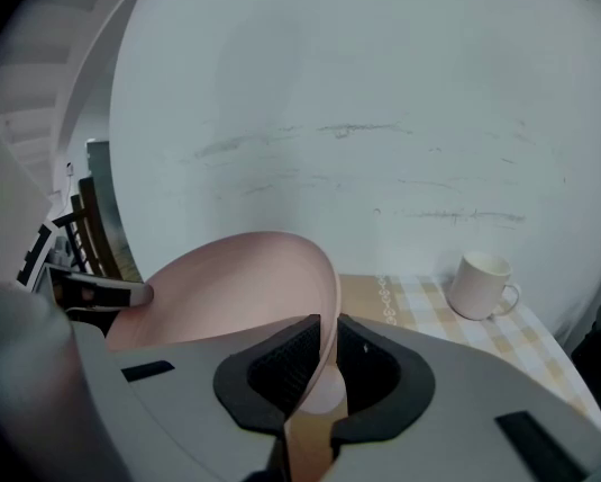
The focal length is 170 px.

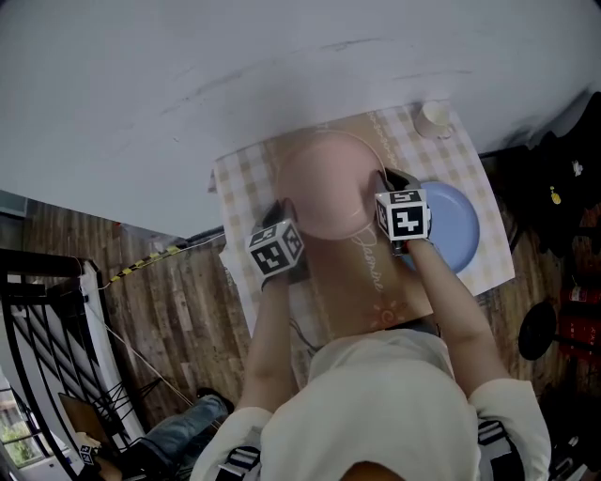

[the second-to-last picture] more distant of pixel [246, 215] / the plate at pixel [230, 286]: pixel [246, 215]
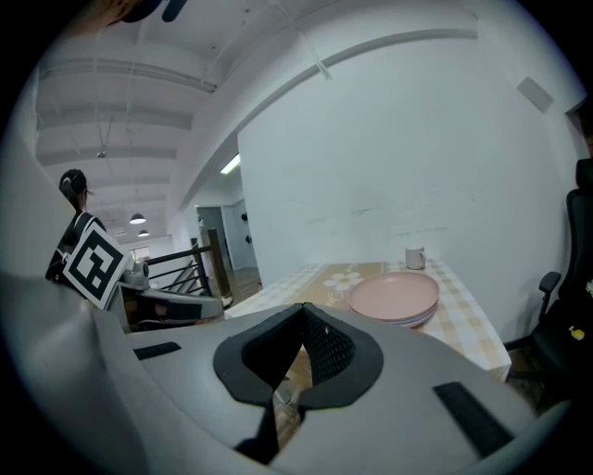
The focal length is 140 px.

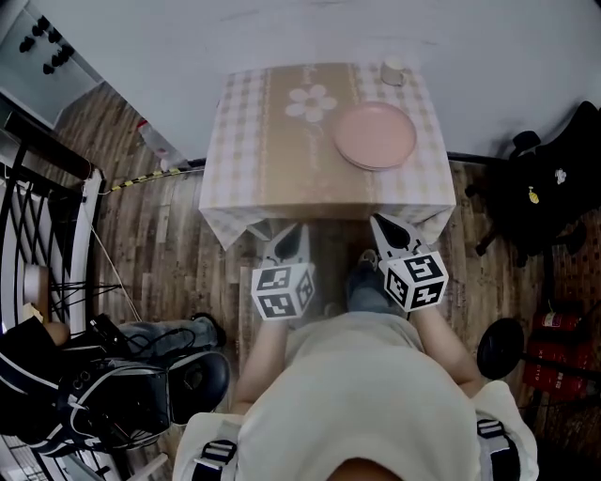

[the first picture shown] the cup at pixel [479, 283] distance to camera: 15.8 centimetres
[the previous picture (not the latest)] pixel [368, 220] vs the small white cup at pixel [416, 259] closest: the small white cup at pixel [416, 259]
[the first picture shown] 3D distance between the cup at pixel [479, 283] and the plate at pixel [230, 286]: 33.9 centimetres
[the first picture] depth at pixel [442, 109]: 18.3 centimetres
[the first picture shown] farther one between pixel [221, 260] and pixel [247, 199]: pixel [247, 199]
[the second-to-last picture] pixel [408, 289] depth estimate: 35.6 centimetres
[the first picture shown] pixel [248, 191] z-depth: 35.5 centimetres
